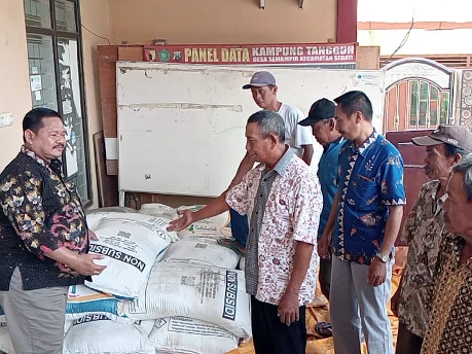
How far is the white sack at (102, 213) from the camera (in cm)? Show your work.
Edge pixels: (89, 229), (135, 210)
Actual size ≈ 35.5 cm
Size in the image = √((135 - 89)² + (229 - 210)²) = 50 px
Focal length ≈ 570 px
Distance = focal length × actual size / size in the image = 570 × 35.5 / 50 = 404.7 cm
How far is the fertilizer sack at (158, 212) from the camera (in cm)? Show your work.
Edge pixels: (140, 205), (177, 216)
Actual size ≈ 31.9 cm
Size in the image = √((177 - 140)² + (216 - 205)²) = 39 px
Distance = focal length × actual size / size in the image = 570 × 31.9 / 39 = 466.2 cm
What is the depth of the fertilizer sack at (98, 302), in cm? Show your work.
Edge pixels: (67, 301), (131, 301)
Actual size ≈ 33.9 cm
Size in the image = 131 - 67 = 64 px
Distance = focal length × actual size / size in the image = 570 × 33.9 / 64 = 301.9 cm
